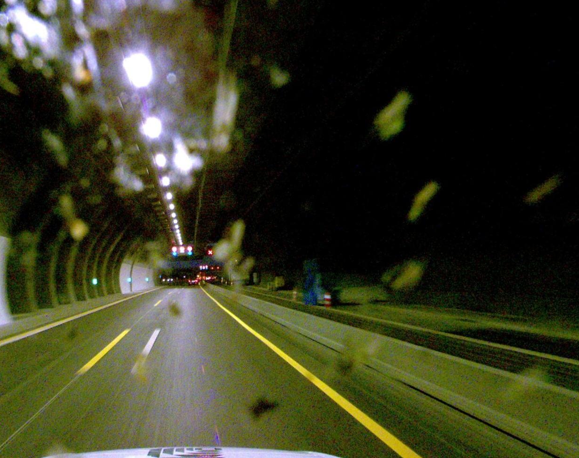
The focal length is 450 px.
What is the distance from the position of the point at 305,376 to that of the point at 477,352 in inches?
161

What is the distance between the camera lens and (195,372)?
6911mm

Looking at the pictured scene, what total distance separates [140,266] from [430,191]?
4417 centimetres

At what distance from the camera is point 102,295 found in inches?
1267

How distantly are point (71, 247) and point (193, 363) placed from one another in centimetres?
1834

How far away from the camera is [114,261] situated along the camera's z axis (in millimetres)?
36973

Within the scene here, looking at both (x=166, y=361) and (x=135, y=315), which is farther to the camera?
(x=135, y=315)

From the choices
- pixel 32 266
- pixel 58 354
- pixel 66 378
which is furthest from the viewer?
pixel 32 266

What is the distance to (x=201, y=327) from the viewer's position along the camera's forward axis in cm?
1329

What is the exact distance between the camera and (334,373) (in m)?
7.26

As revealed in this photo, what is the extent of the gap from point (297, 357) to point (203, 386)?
2.95 m

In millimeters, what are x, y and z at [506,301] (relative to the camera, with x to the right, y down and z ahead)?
(6646, 2373, 16595)

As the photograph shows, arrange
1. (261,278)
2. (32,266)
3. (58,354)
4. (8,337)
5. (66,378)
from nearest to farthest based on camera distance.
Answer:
(66,378) → (58,354) → (8,337) → (32,266) → (261,278)

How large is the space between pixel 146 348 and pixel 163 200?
988 inches

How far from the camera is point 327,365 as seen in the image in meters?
7.79

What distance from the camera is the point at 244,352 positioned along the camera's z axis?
904 cm

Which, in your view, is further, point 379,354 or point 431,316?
point 431,316

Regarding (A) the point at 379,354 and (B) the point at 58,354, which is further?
(B) the point at 58,354

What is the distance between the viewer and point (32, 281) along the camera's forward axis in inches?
667

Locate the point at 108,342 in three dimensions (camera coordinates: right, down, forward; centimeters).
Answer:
(-418, 257, 971)

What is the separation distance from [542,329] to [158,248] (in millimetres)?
55271

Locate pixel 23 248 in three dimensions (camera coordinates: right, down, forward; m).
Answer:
(-10.78, 0.65, 16.57)

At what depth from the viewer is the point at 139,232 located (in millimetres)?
41568
